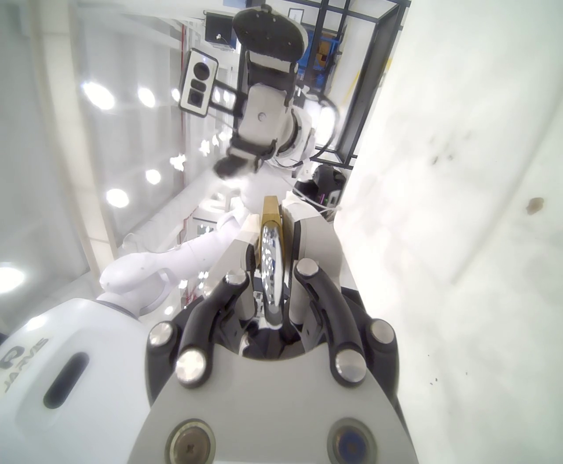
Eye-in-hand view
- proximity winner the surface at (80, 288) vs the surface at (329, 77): surface at (80, 288)
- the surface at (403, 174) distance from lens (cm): 32.0
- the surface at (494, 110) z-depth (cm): 18.2
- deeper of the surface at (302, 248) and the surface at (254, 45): surface at (254, 45)
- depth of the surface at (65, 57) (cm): 230.4
